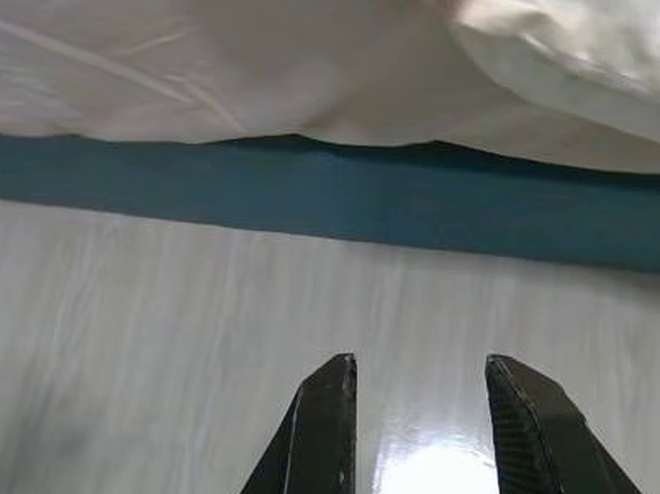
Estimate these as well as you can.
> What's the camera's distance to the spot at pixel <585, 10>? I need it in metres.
around 0.346 metres
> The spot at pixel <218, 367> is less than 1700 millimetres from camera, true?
yep
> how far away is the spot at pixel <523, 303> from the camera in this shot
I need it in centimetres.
around 71.4 centimetres
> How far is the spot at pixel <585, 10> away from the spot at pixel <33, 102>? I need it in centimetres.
around 47.7 centimetres
